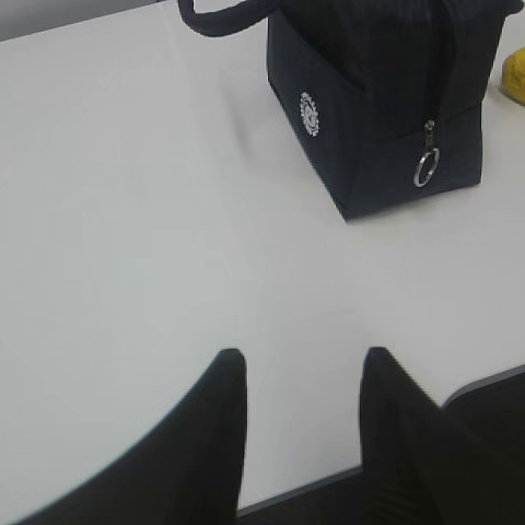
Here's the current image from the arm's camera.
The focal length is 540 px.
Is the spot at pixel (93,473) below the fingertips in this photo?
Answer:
Yes
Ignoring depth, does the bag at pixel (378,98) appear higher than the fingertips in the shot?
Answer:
Yes
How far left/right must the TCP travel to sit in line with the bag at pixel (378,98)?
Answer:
Right by 2.1 inches
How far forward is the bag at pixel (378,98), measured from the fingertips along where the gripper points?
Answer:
Approximately 10.6 inches
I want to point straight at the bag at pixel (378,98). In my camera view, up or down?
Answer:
Up
